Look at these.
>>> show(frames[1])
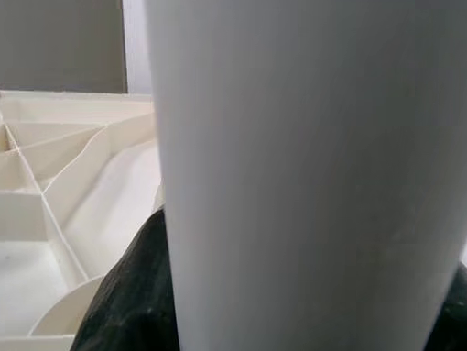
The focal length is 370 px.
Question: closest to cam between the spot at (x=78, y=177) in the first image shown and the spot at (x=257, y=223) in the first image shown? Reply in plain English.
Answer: Weighing the spot at (x=78, y=177) in the first image shown against the spot at (x=257, y=223) in the first image shown for camera distance, the nearer is the spot at (x=257, y=223) in the first image shown.

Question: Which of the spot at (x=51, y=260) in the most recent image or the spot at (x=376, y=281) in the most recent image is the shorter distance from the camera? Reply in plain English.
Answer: For the spot at (x=51, y=260) in the most recent image versus the spot at (x=376, y=281) in the most recent image, closer to the camera is the spot at (x=376, y=281) in the most recent image.

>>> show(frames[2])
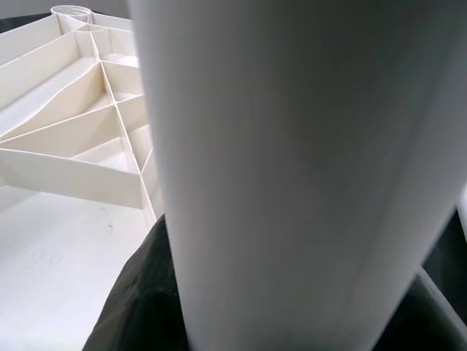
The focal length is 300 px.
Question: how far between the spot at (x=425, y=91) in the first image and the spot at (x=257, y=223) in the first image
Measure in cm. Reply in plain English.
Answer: The real-world distance between the spot at (x=425, y=91) in the first image and the spot at (x=257, y=223) in the first image is approximately 2.7 centimetres.

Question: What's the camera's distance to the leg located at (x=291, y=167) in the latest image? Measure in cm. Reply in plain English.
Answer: The distance from the camera to the leg located at (x=291, y=167) in the latest image is 4.7 centimetres.

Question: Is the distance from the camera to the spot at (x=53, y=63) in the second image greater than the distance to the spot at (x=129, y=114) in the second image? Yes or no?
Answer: yes

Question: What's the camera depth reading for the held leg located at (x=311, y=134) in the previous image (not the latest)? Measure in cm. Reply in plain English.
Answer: The camera sees the held leg located at (x=311, y=134) in the previous image (not the latest) at a depth of 4.6 centimetres.

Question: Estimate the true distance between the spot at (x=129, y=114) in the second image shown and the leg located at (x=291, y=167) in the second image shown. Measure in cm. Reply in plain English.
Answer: The real-world distance between the spot at (x=129, y=114) in the second image shown and the leg located at (x=291, y=167) in the second image shown is approximately 26.6 centimetres.

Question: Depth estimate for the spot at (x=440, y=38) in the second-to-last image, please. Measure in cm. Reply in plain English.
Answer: The spot at (x=440, y=38) in the second-to-last image lies at roughly 4.1 centimetres from the camera.

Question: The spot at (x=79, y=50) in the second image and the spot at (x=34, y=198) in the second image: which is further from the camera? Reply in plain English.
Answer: Between the spot at (x=79, y=50) in the second image and the spot at (x=34, y=198) in the second image, the object deeper in the scene is the spot at (x=79, y=50) in the second image.

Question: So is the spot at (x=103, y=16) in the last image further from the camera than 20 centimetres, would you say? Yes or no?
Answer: yes

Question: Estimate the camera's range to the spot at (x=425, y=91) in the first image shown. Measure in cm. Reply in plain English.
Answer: As far as I can tell, the spot at (x=425, y=91) in the first image shown is 4.3 centimetres from the camera.

